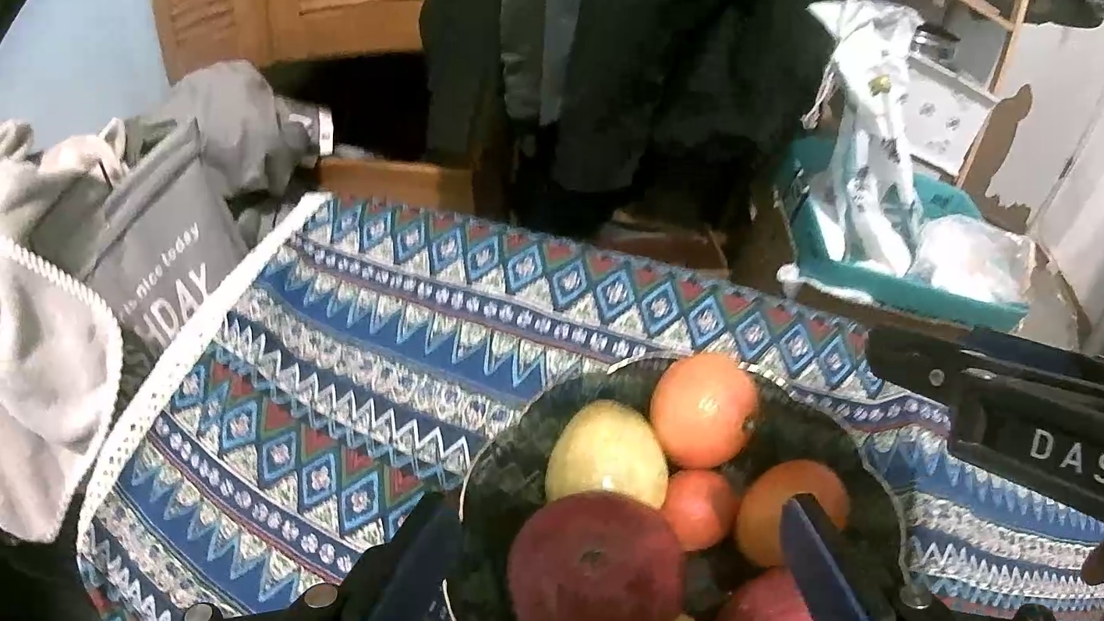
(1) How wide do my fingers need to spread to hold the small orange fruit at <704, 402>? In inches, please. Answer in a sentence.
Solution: The width of the small orange fruit at <704, 402> is 2 in.
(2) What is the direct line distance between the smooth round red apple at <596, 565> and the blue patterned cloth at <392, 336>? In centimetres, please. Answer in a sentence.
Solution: The distance of the smooth round red apple at <596, 565> from the blue patterned cloth at <392, 336> is about 25 cm.
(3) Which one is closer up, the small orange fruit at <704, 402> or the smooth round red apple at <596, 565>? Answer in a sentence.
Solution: Between the small orange fruit at <704, 402> and the smooth round red apple at <596, 565>, the lens is nearest to the smooth round red apple.
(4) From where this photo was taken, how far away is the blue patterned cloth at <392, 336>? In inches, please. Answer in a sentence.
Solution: The range from the camera to the blue patterned cloth at <392, 336> is 13 in.
